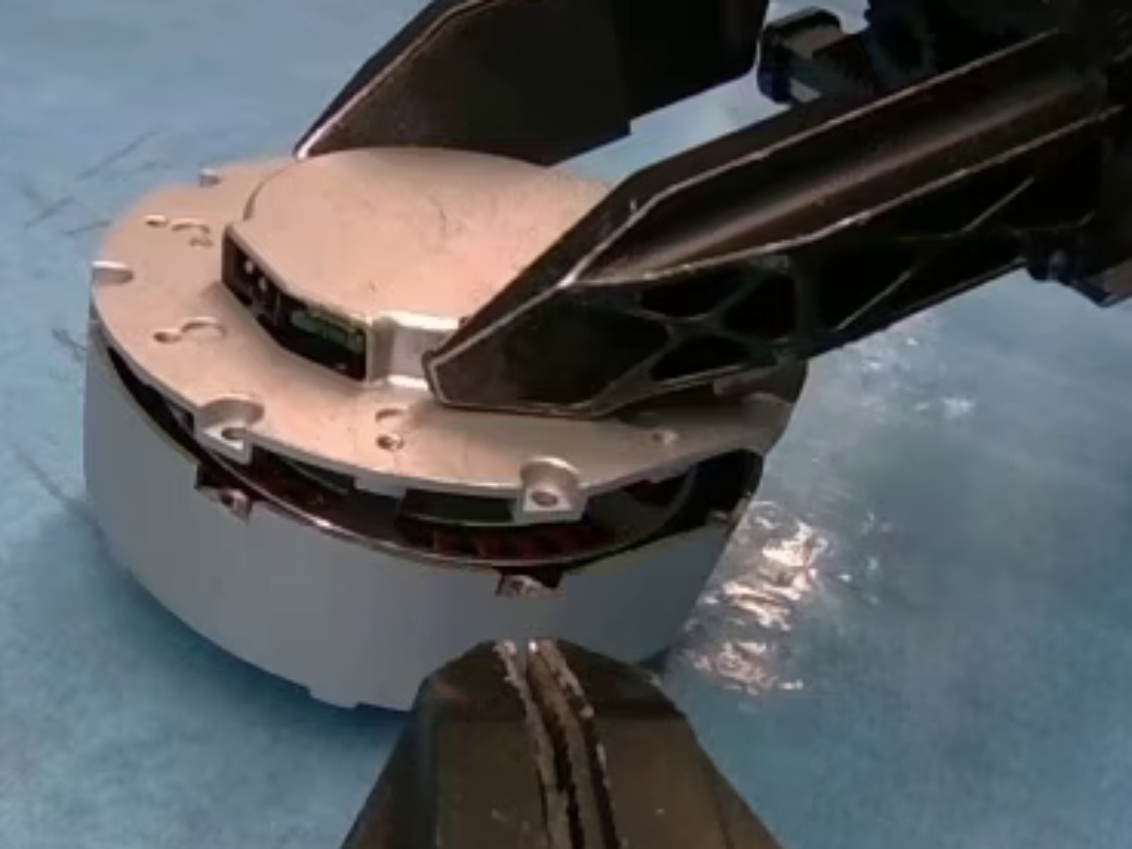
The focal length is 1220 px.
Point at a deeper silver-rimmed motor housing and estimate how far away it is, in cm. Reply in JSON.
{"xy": [339, 527], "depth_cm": 13.3}
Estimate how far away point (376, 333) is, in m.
0.136
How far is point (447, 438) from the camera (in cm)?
13.3
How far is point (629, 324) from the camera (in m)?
0.127
